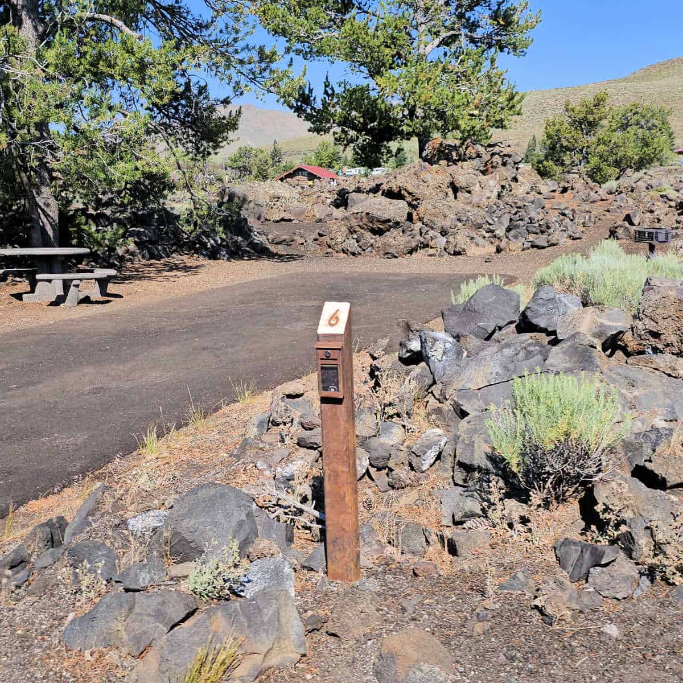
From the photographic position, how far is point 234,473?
4645 millimetres

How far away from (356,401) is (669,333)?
2.65m

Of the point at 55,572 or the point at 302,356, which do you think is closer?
the point at 55,572

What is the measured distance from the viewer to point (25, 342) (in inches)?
364

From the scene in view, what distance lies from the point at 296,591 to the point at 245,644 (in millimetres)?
551

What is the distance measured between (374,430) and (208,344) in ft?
14.1

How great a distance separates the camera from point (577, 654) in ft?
9.37

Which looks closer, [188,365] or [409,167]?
[188,365]

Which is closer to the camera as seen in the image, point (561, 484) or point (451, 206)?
point (561, 484)

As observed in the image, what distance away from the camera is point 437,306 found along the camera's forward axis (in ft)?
36.2

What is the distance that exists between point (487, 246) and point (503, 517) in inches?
598

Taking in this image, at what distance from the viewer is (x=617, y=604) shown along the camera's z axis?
125 inches

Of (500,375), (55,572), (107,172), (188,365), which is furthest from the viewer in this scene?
(107,172)

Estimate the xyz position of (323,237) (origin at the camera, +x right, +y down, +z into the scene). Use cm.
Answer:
(-54, -308, 2030)

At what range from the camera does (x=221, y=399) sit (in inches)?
253

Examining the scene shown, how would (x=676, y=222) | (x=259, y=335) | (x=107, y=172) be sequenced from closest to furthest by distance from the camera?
(x=259, y=335), (x=107, y=172), (x=676, y=222)

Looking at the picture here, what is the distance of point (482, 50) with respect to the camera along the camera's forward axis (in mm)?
26438

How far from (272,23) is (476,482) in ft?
75.3

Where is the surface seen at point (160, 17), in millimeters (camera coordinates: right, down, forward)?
(-4200, -7534, 16016)

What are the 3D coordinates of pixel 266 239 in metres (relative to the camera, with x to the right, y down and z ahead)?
(-2.28, -3.10, 21.00)

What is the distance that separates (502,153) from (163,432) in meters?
20.7

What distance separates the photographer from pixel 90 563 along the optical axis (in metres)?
3.56

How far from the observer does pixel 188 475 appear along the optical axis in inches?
184
